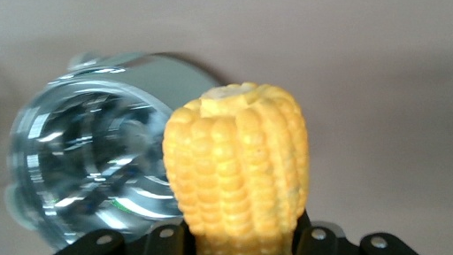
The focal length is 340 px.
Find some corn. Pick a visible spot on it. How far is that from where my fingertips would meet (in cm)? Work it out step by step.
Where the fingertips would meet: at (254, 206), depth ≈ 16.4 cm
Corn: at (236, 142), depth ≈ 10.6 cm
Forward = object depth - fingertip depth = 10.6 - 16.4 = -5.8 cm
Right of the fingertips ≈ -0.2 cm
Down from the fingertips ≈ -4.1 cm
Distance = √(forward² + right² + down²) = √((-5.8)² + (-0.2)² + (-4.1)²) = 7.1 cm
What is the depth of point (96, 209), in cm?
40.6
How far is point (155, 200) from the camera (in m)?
0.409
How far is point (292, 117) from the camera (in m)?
0.117
